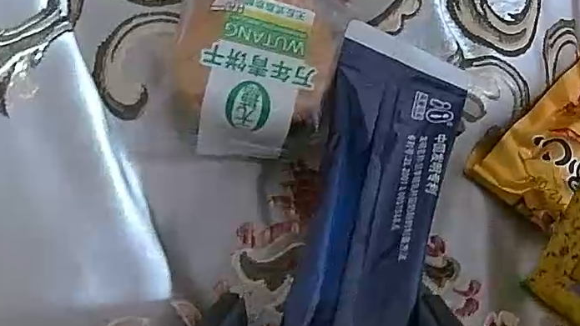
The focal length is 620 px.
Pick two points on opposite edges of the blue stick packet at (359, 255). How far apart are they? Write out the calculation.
Real span ≈ 2.8 cm
Edges: (307, 245), (421, 268)
Span in pixels = sqrt((421 - 307)^2 + (268 - 245)^2) = 116 px
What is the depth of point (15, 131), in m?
0.155
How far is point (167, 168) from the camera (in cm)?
17.8
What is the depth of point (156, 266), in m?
0.156
